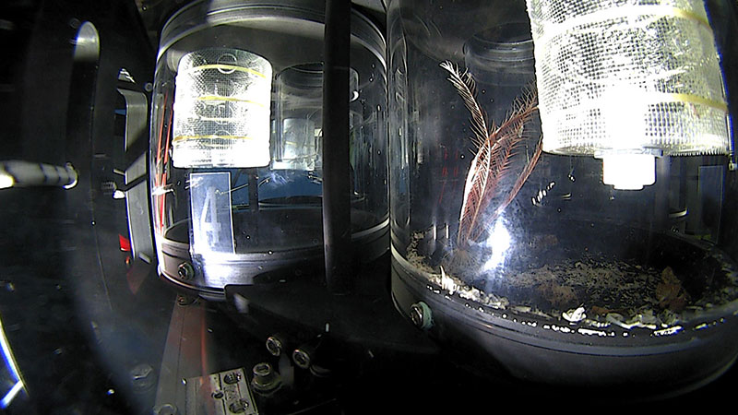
Is the surface at [362, 184] nearer to the point the photo was taken from than the surface at [618, 61]? True or false? False
Guess how far the mesh screen filter at pixel [221, 110] is from the lens. Answer in centimeters. 56.6 centimeters
What's the z-distance of the white plastic cap from the camera in centimeters? 33.1 centimeters
How far into the scene is the crinoid specimen, counting from the camera in centimeters? 47.9 centimeters
Estimate the true distance between the crinoid specimen at pixel [491, 157] and the mesh screen filter at pixel [221, 110]. Answer in centimeters. 34.1 centimeters
The surface at [364, 100] or the surface at [470, 356]: which one is farther away from the camera? The surface at [364, 100]
